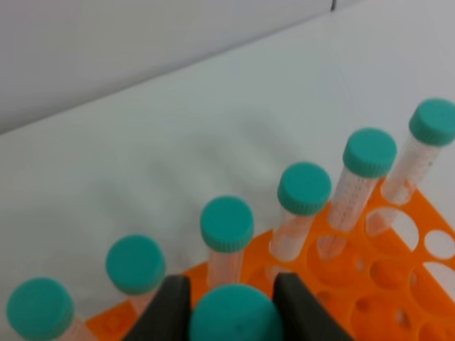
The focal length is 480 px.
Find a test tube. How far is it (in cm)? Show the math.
Location: (236, 330)
Opposite edges: (189, 331), (283, 331)
Size in the image = 283 - 189 = 94 px
True size ≈ 1.9 cm
Distance = focal length × true size / size in the image = 480 × 1.9 / 94 = 9.7 cm
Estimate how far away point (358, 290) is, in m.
0.236
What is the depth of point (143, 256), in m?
0.171
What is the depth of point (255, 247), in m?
0.243
